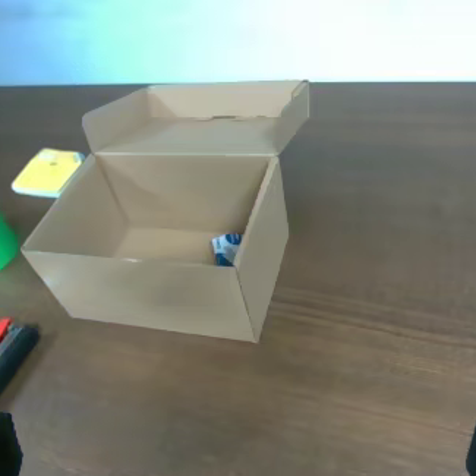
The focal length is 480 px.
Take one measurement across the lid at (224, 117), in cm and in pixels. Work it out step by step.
Physical size ≈ 22.7 cm
Endpoints: (84, 117), (306, 117)
Size in pixels = 306 − 84 = 222 px
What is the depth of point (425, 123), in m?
0.584
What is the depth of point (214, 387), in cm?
39.2
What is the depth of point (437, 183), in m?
0.509
